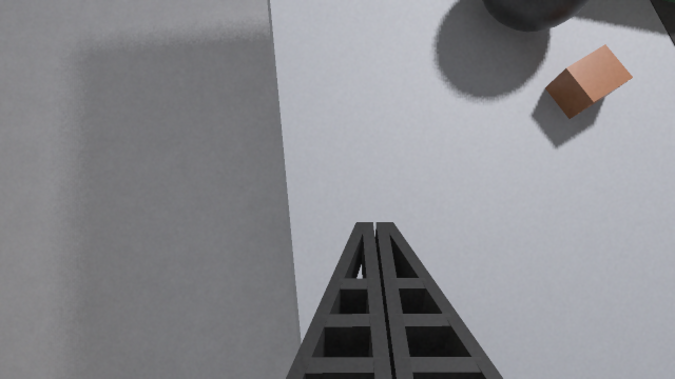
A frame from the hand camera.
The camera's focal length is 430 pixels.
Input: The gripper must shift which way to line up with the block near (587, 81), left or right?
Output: Pretty sure it's right.
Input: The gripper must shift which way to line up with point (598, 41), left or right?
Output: Pretty sure it's right.
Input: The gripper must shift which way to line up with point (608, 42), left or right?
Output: Pretty sure it's right.
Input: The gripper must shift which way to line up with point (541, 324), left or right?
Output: Pretty sure it's right.
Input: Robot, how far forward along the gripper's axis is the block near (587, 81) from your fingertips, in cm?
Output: Roughly 14.2 cm ahead of the tips.
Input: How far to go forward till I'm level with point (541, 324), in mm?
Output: About 54 mm along the axis.
